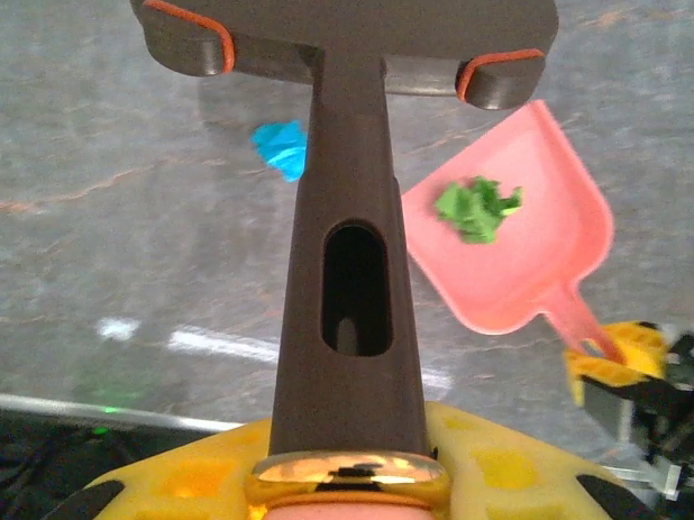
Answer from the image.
Q: What's the depth of the point at (618, 28) in this frame? In mm, please.
A: 335 millimetres.
Q: Find the depth of the point at (145, 221). In mm, please.
A: 283 millimetres.
Q: Could you estimate how far the point at (107, 121) is from the camera? In mm, please.
A: 267 millimetres.
Q: The point at (462, 463) — depth? In mm, please.
A: 64 millimetres.
Q: Measure how far the point at (145, 221) and the point at (87, 228) are from each other. In mm, please.
A: 35 millimetres.
Q: distance from camera to the point at (374, 102)? In mm, please.
A: 103 millimetres.
